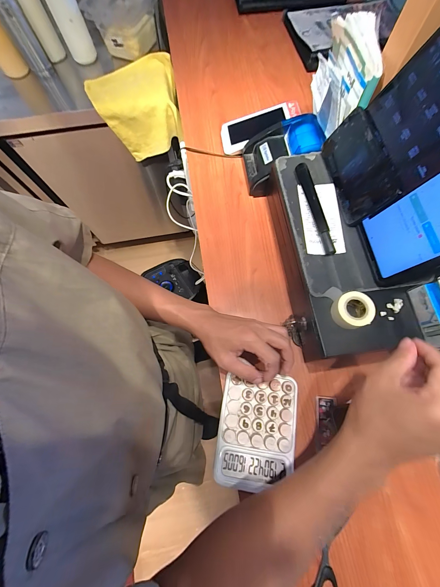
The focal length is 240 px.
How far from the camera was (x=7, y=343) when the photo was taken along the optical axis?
0.17 m

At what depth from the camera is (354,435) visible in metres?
0.22

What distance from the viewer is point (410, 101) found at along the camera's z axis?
0.971 ft

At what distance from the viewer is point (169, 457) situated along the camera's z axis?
1.124ft

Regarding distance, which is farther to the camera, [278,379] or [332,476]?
[278,379]

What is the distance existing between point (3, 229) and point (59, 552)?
0.24 meters

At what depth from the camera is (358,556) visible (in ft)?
0.98

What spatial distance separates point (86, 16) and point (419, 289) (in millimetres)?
1055

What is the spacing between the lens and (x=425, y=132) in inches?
11.01

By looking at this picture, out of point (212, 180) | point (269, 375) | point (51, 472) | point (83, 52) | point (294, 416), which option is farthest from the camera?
point (83, 52)

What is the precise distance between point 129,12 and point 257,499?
119.8cm

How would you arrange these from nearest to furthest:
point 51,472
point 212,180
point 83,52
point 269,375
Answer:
point 51,472 < point 269,375 < point 212,180 < point 83,52

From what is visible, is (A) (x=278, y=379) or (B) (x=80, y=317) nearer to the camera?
(B) (x=80, y=317)

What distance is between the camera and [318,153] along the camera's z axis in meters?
0.41

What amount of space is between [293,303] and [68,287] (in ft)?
1.10

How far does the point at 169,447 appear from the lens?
342 millimetres

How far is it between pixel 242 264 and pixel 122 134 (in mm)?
639

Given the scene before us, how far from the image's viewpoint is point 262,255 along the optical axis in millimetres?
452

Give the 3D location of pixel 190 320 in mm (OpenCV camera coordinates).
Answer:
(-41, 40, 346)

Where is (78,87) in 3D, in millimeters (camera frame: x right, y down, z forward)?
(-462, -671, 811)

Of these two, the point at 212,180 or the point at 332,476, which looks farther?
the point at 212,180

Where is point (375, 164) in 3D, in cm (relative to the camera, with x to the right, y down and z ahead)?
(21.6, -17.8, 32.8)

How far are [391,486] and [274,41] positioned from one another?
1.04 m
